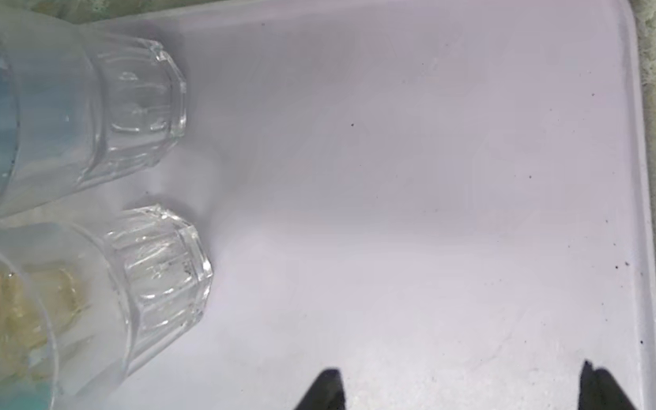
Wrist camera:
Estimate the camera's range to the spot at <493, 63>.
Answer: 8.5 inches
which one is more distant the spot at <126, 354> or the spot at <514, 225>
Answer: The spot at <126, 354>
How far back from the lens is the spot at <197, 392>?
Answer: 13.0 inches
Estimate the real-world distance between the spot at <66, 190> and the spot at <514, 225>.
Answer: 7.5 inches
Please report the distance between the lens and the spot at <182, 221>.
Answer: 12.3 inches
What distance is the spot at <293, 323> from the camera at?
Answer: 11.5 inches
Could you estimate how far the spot at <66, 190> is from the camera?
Answer: 10.2 inches
distance the spot at <182, 221> and the spot at <493, 63>
Answer: 7.2 inches
